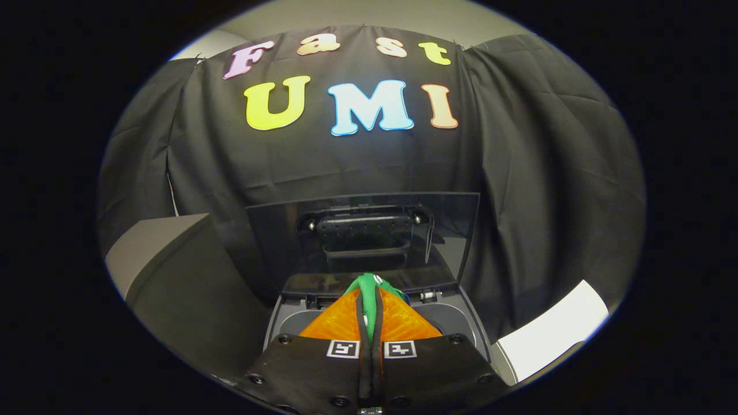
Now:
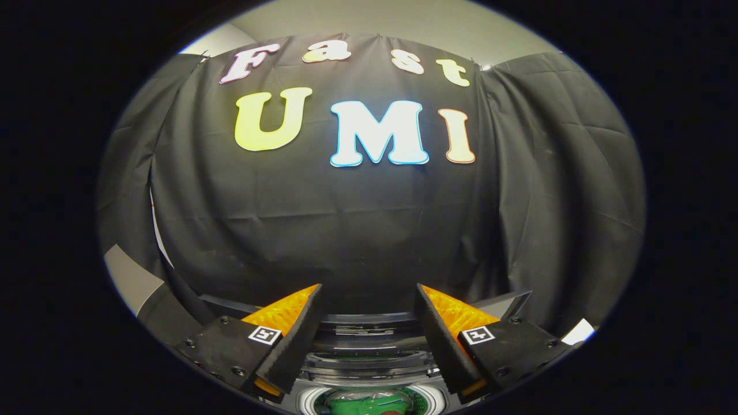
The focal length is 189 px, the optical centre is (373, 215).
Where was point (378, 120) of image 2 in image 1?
[368, 96]
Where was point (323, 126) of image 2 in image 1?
[323, 105]
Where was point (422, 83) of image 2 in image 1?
[405, 64]
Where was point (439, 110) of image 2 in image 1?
[422, 86]
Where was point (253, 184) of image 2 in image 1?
[267, 156]
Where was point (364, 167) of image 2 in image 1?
[359, 134]
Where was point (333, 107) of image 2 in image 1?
[330, 89]
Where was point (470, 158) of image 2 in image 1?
[453, 123]
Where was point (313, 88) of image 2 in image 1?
[311, 76]
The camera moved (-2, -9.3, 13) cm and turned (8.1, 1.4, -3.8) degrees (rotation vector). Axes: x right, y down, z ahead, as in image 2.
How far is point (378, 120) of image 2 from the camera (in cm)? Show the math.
Match in image 1: (368, 96)
Lens distortion: too large to triangulate
Estimated depth ≈ 62.9 cm
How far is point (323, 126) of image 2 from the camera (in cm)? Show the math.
Match in image 1: (323, 105)
Lens distortion: too large to triangulate
Estimated depth ≈ 60.7 cm
